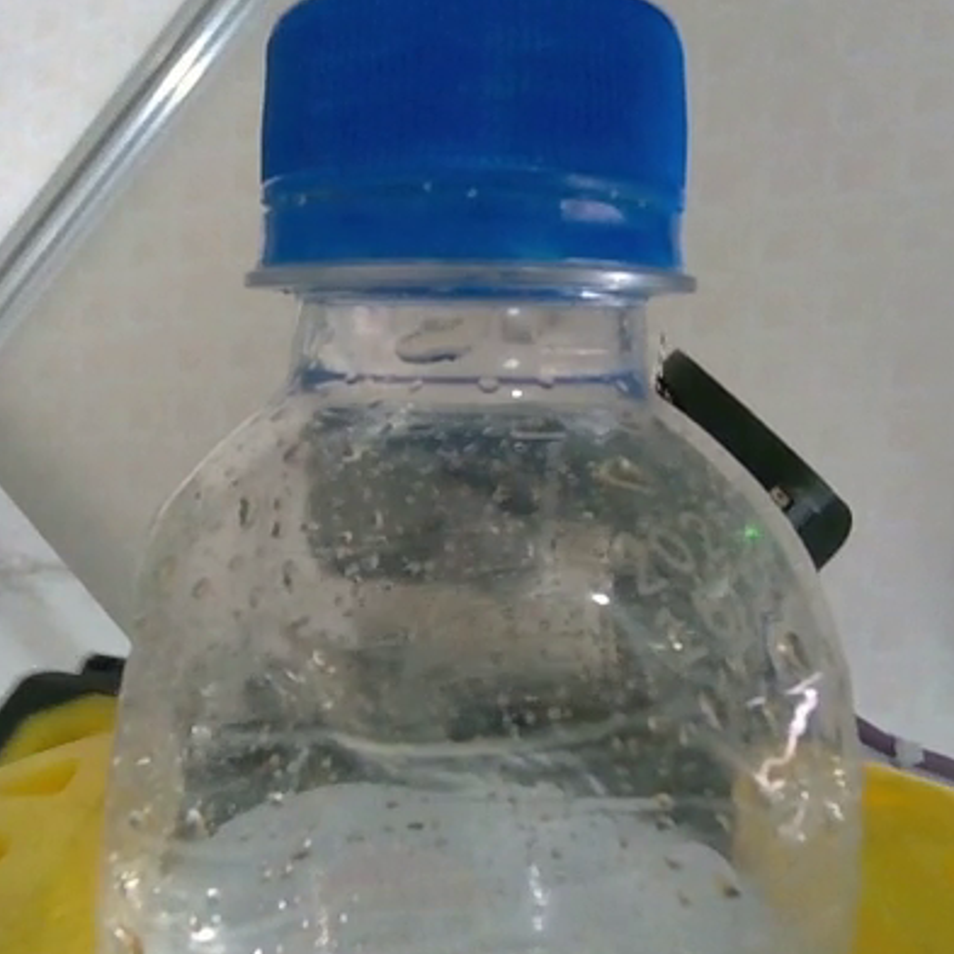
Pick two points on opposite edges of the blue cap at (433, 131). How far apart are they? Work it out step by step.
Actual size ~ 3.7 cm
Endpoints: (262, 129), (685, 134)
Size in the image = sqrt((685 - 262)**2 + (134 - 129)**2) = 423 px
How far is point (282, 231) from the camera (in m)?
0.08
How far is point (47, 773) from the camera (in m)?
0.08
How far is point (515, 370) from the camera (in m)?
0.08
